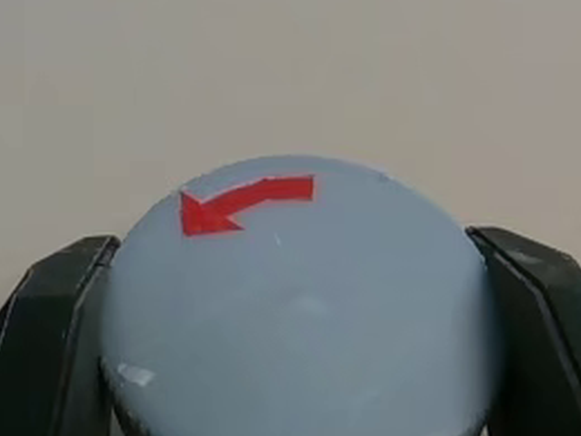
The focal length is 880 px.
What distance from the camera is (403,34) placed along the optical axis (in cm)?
19.6

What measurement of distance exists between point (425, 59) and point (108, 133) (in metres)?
0.069

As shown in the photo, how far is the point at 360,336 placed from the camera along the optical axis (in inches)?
4.14

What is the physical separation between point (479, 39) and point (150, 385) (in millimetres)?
124

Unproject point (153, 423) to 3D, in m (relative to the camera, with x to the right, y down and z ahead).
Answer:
(-0.015, 0.023, 0.098)

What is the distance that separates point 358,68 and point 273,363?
0.101 m

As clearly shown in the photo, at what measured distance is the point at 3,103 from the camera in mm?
187

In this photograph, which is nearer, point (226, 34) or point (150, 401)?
point (150, 401)

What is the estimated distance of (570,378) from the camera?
0.090 meters

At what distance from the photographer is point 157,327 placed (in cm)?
10.5

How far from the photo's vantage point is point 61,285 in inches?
4.06

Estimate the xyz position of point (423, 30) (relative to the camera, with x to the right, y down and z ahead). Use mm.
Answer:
(29, -42, 197)

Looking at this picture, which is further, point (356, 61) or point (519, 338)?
point (356, 61)

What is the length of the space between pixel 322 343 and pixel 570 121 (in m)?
0.094

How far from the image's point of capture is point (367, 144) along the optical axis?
6.88 inches

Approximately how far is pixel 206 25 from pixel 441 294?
0.112 m

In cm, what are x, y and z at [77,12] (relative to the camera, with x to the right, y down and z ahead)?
(-5.1, -4.9, 20.8)

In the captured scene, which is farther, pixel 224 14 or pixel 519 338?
pixel 224 14

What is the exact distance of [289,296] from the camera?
10.9cm

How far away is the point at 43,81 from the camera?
0.628 ft

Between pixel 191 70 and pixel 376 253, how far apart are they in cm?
9.1
